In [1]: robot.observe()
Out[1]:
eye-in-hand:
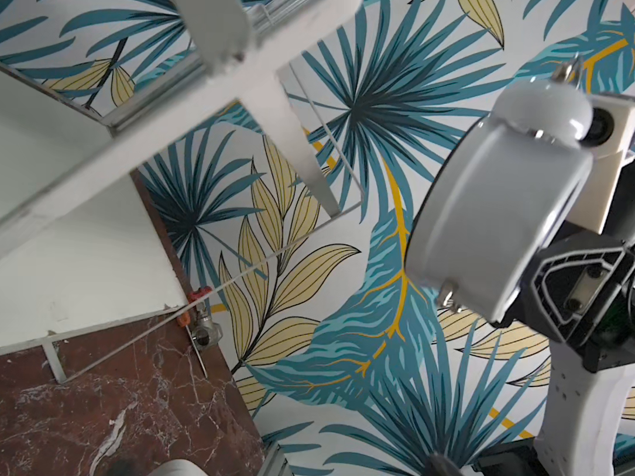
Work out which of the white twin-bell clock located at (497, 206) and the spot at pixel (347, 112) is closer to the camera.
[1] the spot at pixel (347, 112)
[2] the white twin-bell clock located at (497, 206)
2

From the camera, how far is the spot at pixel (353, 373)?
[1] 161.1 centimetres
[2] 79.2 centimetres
2

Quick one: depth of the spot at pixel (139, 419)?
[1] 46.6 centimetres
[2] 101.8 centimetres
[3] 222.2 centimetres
1

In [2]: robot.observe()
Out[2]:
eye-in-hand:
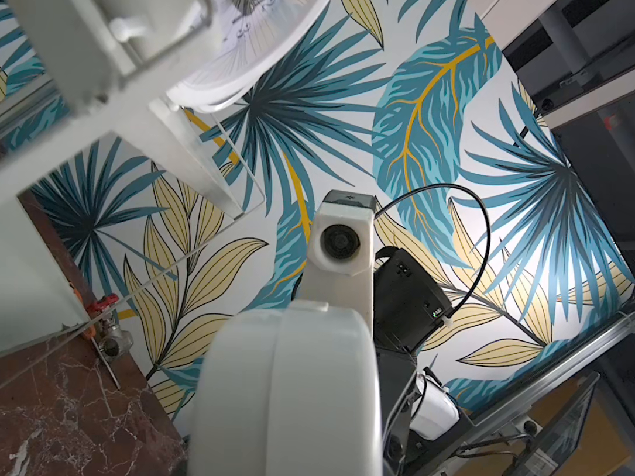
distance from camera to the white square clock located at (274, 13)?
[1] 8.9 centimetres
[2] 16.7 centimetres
2

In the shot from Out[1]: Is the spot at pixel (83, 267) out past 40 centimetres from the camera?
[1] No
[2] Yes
1

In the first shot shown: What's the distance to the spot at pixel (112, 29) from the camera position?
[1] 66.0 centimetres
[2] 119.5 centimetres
1

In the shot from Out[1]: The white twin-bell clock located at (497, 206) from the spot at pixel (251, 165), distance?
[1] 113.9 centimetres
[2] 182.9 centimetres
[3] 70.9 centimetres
3

